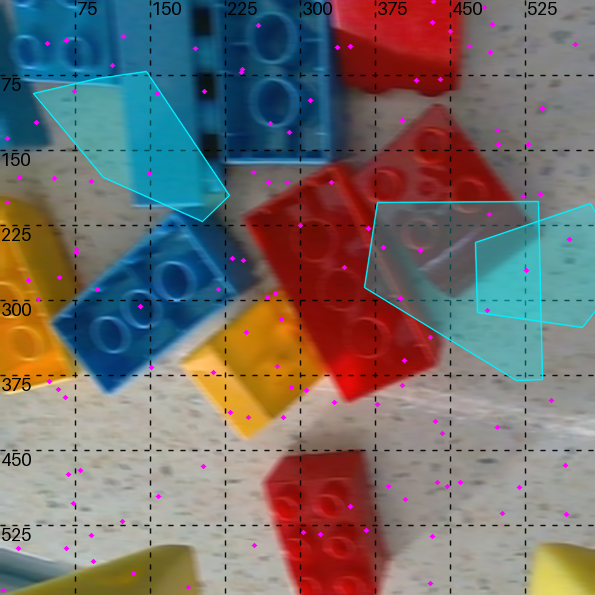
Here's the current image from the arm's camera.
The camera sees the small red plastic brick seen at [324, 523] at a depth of 8.2 inches.
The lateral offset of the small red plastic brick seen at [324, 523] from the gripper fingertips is 0.5 inches left.
